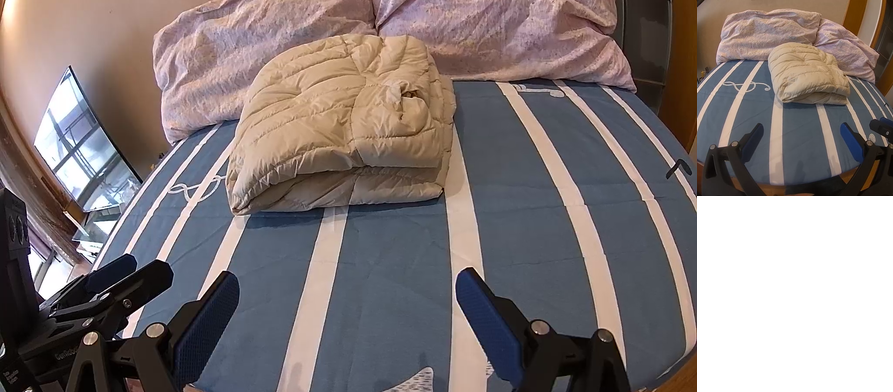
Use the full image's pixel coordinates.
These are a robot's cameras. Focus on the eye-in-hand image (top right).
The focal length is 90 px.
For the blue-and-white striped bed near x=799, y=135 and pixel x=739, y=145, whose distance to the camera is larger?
the blue-and-white striped bed near x=799, y=135
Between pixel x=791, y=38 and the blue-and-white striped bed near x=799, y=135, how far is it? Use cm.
around 47.5 centimeters
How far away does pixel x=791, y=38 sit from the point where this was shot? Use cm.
around 43.4 centimeters
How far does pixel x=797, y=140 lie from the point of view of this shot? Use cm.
around 19.9 centimeters
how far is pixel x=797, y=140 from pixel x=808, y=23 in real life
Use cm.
around 57.9 centimeters
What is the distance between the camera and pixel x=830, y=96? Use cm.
around 28.4 centimeters
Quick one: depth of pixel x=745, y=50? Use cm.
around 42.4 centimeters
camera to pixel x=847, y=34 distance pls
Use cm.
around 41.7 centimeters
